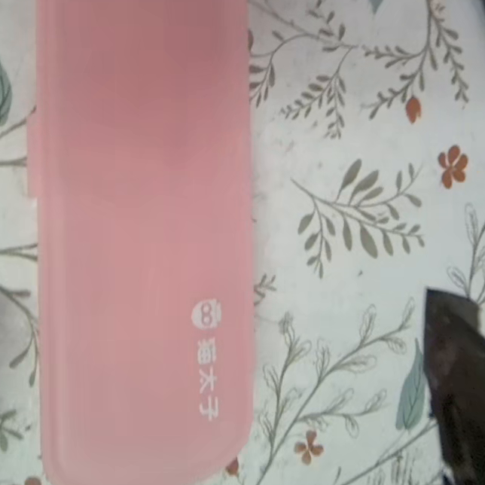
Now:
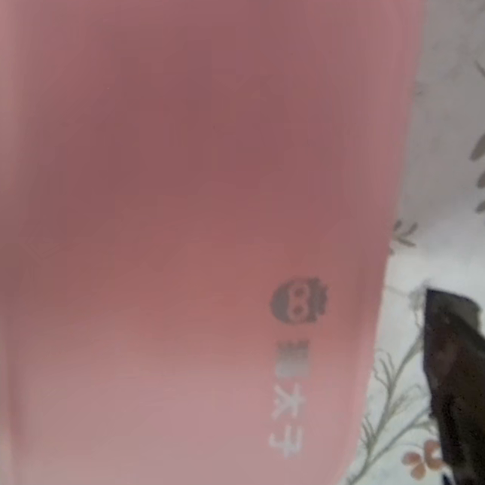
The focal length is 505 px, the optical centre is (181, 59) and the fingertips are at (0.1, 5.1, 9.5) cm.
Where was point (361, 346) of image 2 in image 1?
[245, 343]
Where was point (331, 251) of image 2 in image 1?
[222, 280]
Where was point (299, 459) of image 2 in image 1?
[218, 421]
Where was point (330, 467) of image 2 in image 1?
[238, 429]
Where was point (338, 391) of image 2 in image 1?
[236, 372]
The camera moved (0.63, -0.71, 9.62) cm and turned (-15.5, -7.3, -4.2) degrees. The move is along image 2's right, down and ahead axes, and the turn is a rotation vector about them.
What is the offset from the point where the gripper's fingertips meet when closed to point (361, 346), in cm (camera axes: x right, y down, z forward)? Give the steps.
Match in image 1: (245, 343)
Lens distortion: small
Corrected for the turn = (245, 343) rotated by (15.5, 7.3, 4.2) degrees = (287, 193)
Shift in y = 193 - 346 = -153 px
Pixels from centre = 193 - 59 = 134 px
Depth = (focal length · move down - pixels from centre · move ahead) / shift = (505 · (-0.71) - 134 · 9.62) / (-153) = (-358.55 - 1289.08) / (-153) = -1647.63 / (-153) = 10.8 cm
Right of the camera ≈ 3.8 cm
Down from the camera ≈ 5.7 cm
Offset = (right, down, depth) - fingertips = (3.8, 5.7, 10.8) - (0.1, 5.1, 9.5) = (3.7, 0.6, 1.3) cm
Is that point where the fingertips would close? maybe
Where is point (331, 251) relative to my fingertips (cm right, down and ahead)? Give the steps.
Match in image 1: (222, 280)
Lens distortion: small, but non-square pixels can throw off triangulation
Estimated depth ≈ 10.1 cm
Right of the camera ≈ 3.0 cm
Down from the camera ≈ 3.6 cm
Offset = (right, down, depth) - fingertips = (3.0, 3.6, 10.1) - (0.1, 5.1, 9.5) = (2.9, -1.5, 0.6) cm
Is that point where the fingertips would close? maybe
